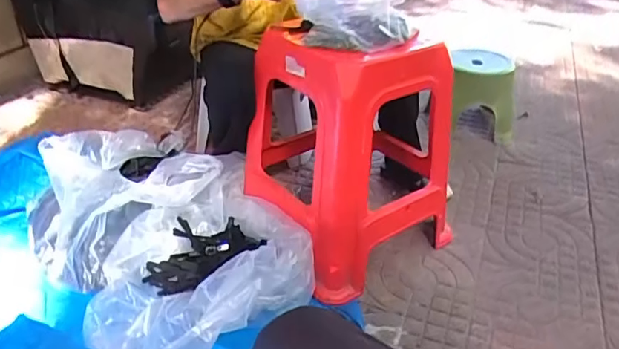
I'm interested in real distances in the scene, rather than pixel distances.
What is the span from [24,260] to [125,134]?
0.43 metres

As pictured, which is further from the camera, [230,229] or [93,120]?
[93,120]

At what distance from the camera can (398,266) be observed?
3.887 ft

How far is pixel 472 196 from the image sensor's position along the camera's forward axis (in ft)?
4.88

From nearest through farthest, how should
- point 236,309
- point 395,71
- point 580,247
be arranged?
point 236,309
point 395,71
point 580,247

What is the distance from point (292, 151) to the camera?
1410mm

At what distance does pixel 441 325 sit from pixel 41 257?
88.1 centimetres

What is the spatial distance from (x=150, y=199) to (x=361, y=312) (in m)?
0.50

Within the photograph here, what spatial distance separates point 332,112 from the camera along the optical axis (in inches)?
36.57

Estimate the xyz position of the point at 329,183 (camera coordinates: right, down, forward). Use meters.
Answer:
(0.037, 0.016, 0.997)

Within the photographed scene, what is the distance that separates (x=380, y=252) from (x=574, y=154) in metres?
0.82

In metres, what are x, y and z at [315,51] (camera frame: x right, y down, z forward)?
(0.012, -0.237, 1.015)

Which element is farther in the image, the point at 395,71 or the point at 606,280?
the point at 606,280

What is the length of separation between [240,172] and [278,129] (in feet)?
1.36

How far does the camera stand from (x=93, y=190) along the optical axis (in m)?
1.18

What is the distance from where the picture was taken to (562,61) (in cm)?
232.8

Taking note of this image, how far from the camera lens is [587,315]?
1.08 metres

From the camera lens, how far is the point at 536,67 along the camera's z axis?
2.27 meters

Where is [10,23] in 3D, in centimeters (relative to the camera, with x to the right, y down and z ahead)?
(-127.9, -64.7, 225.1)

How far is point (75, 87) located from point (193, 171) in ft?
3.83

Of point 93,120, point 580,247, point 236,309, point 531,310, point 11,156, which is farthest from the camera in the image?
point 93,120

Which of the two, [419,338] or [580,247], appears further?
[580,247]

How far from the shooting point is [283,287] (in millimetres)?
968
